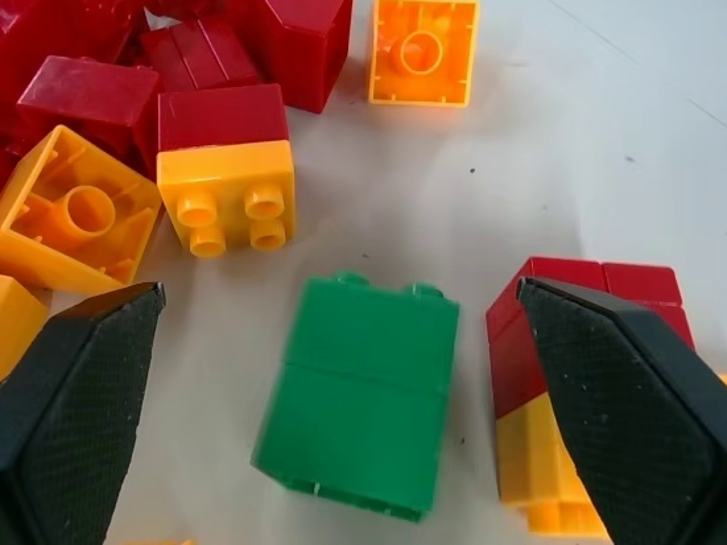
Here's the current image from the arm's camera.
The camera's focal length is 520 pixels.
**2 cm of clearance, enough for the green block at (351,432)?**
No.

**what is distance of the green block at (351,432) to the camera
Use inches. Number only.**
4.0

